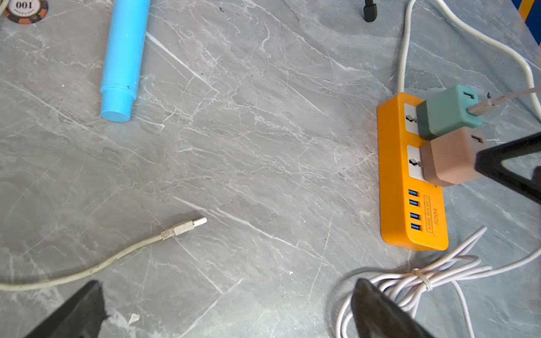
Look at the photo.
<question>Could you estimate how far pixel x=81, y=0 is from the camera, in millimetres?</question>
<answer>231 millimetres</answer>
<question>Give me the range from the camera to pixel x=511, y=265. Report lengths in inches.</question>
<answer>13.6 inches</answer>
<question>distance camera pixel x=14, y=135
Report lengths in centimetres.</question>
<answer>18.3 centimetres</answer>
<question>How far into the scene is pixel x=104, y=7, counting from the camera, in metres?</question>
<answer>0.239 metres</answer>
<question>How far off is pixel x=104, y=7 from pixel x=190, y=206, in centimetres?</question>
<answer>22.2 centimetres</answer>
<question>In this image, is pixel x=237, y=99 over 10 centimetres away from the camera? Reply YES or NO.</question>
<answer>YES</answer>
